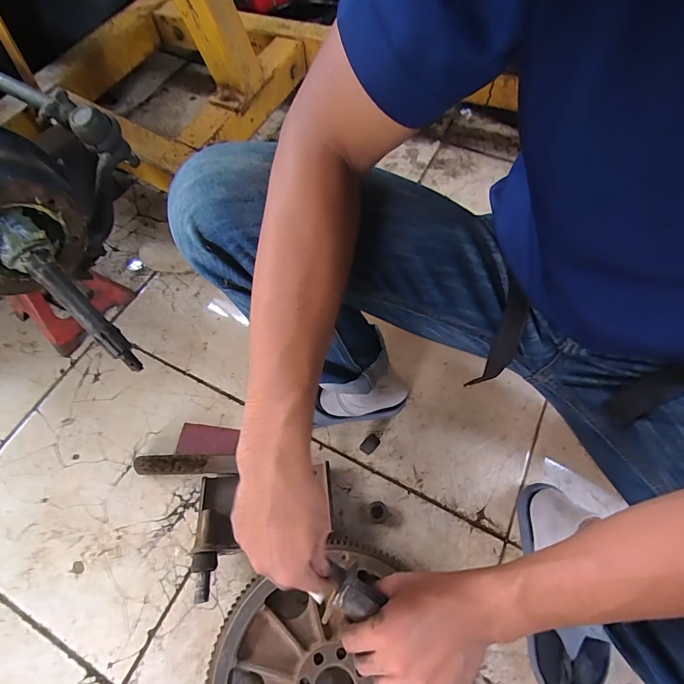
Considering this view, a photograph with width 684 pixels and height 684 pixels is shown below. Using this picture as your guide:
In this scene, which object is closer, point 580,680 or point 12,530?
point 580,680

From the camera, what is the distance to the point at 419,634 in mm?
294

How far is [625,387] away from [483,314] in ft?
0.470

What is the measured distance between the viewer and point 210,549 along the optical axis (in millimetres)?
516

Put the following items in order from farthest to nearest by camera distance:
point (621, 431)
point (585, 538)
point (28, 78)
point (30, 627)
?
point (28, 78) → point (30, 627) → point (621, 431) → point (585, 538)

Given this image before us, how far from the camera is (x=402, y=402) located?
2.060 feet

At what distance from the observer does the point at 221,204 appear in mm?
276

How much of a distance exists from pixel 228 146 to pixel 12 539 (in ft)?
2.205

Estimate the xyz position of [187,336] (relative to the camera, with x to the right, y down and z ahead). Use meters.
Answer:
(-0.296, -0.011, 0.713)

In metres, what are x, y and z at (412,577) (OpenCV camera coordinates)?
(0.063, 0.213, 0.335)

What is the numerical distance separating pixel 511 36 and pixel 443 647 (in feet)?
1.299

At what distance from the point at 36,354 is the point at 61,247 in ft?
1.116

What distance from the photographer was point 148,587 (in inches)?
21.23

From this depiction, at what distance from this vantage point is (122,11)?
85.1cm

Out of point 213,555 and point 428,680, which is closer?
point 428,680

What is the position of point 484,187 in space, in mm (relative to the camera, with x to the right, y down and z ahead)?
(335, -361, 868)

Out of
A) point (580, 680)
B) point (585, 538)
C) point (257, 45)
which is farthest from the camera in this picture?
point (257, 45)

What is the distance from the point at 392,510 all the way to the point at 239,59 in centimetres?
85.5

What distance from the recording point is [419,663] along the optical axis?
0.287m

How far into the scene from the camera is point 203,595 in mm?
491

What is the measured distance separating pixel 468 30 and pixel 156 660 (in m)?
0.737

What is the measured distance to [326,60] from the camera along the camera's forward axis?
0.722 ft

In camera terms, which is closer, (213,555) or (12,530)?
(213,555)
